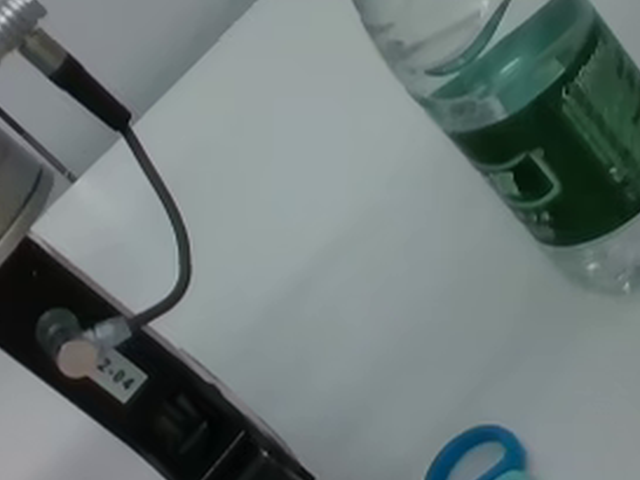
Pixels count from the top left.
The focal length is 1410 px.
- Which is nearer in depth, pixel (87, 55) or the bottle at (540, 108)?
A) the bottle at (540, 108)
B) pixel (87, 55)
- A
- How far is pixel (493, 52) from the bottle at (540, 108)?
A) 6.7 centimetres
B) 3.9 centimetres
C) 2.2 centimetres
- C
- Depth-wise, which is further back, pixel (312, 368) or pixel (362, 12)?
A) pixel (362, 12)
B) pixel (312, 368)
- B
